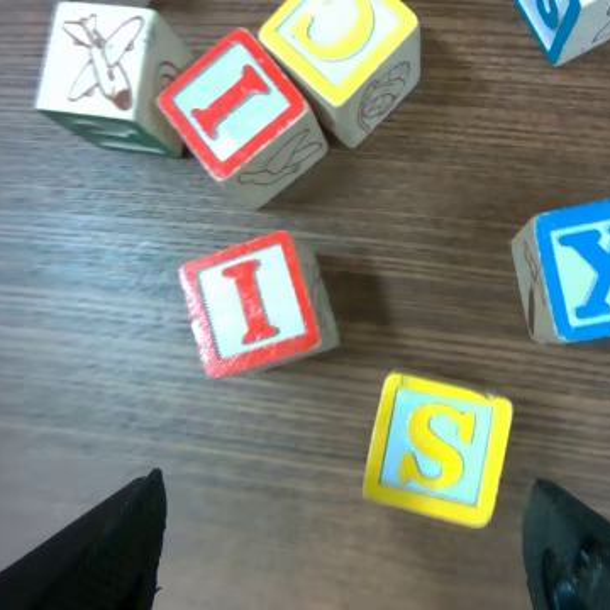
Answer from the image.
> Determine the distance from the yellow block located at x=336, y=60 to the red-lettered block located at x=265, y=324. Report lengths in cm. Return JSON.
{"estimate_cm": 6.6}
> the cube located at x=434, y=468, width
Report lengths in cm. Return JSON.
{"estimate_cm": 3.0}
